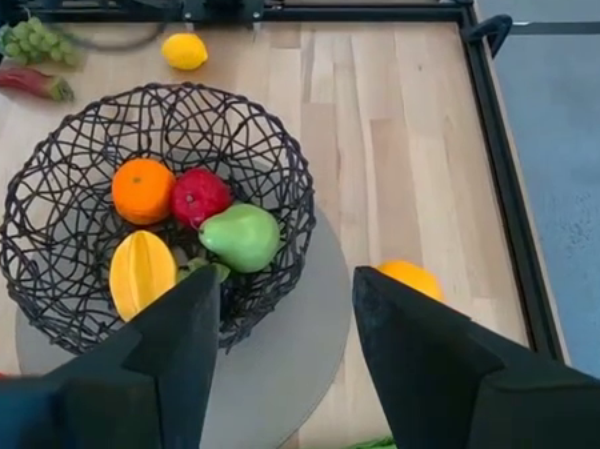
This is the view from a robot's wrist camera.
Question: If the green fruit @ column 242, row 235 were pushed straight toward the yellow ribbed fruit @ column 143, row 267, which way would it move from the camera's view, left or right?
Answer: left

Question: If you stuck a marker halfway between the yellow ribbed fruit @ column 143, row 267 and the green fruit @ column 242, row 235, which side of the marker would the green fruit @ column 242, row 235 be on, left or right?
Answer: right

